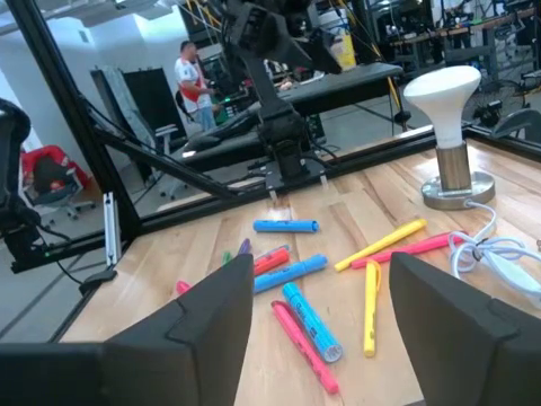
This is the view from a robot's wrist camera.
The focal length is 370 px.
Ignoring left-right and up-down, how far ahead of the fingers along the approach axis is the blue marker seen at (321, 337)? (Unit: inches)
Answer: 6.5
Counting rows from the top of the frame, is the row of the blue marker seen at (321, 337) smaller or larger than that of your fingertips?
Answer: larger
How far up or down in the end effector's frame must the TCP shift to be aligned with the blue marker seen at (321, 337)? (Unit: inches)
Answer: down: 6.5
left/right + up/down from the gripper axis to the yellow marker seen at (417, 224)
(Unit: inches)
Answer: right: 6.0, down: 5.2
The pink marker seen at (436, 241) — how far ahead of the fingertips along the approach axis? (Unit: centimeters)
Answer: 28.4
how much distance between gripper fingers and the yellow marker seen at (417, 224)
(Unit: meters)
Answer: 0.391
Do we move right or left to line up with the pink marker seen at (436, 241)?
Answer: right
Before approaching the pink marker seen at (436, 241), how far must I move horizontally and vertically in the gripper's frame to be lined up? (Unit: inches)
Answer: right: 6.3, down: 5.2
